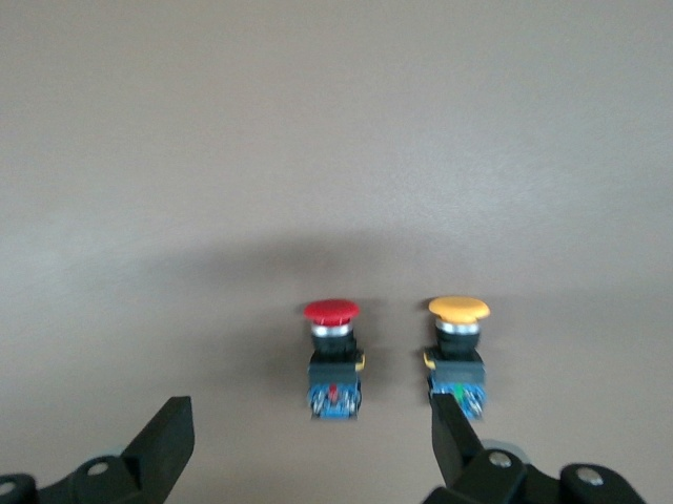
Q: what is distance between the red button @ column 333, row 356 and the spot at pixel column 403, row 37
Use millimetres. Just the number.
A: 221
Q: Can you estimate how far the spot at pixel column 604, row 194 is from the orange button @ column 460, row 352 in millimetres? Just the number.
A: 143
Q: please estimate depth for the red button @ column 333, row 356
Use millimetres. Just the number.
A: 274
Q: What distance is the spot at pixel column 457, row 482 from the camera at in millimetres? Just the number.
A: 94
